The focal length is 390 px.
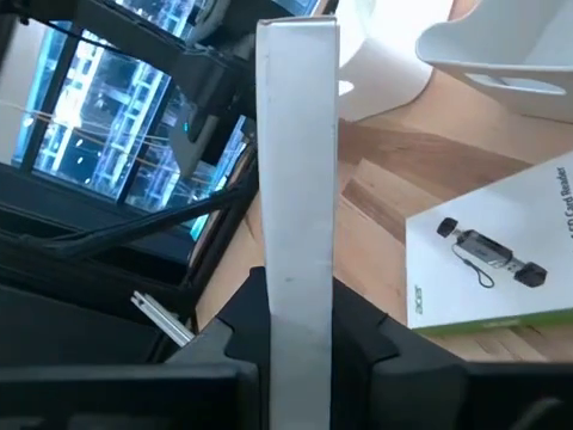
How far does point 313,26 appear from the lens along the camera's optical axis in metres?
0.07

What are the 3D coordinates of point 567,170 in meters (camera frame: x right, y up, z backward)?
(0.146, 0.023, -0.214)

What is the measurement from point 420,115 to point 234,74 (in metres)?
0.29

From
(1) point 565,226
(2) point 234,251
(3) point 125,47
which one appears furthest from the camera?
(2) point 234,251

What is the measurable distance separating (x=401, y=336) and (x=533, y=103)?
0.710ft

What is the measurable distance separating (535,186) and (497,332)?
0.08 meters

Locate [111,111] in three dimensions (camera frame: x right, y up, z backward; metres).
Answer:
(-1.401, 0.827, -2.988)

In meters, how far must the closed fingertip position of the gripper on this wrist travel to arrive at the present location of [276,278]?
0.04

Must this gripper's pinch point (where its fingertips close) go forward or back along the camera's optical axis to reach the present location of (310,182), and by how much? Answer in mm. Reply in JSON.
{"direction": "back", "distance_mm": 38}

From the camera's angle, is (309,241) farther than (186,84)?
No

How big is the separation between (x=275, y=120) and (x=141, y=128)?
3.33 metres

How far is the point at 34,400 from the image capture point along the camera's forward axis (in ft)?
0.11

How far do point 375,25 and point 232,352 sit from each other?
326 mm

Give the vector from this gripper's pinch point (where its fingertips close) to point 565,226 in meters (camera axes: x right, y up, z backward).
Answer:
(0.137, 0.013, -0.094)

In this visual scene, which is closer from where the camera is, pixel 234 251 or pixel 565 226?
pixel 565 226

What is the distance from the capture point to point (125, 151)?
3.13 m

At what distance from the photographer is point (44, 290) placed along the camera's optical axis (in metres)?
2.33

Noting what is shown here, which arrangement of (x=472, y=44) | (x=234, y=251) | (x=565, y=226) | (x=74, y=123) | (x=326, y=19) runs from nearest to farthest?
1. (x=326, y=19)
2. (x=565, y=226)
3. (x=472, y=44)
4. (x=234, y=251)
5. (x=74, y=123)

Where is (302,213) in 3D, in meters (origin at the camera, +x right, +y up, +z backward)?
(0.003, 0.000, -0.072)

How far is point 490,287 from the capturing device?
0.731 ft

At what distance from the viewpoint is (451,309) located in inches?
9.32

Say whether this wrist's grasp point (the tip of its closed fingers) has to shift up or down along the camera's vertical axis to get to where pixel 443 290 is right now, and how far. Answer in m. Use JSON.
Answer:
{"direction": "down", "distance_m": 0.028}

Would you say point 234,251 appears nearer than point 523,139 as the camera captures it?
No

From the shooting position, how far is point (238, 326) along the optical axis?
70 mm

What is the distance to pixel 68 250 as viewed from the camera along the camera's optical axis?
0.57 meters

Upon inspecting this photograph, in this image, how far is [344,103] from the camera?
410 millimetres

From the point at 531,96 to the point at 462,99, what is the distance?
109 mm
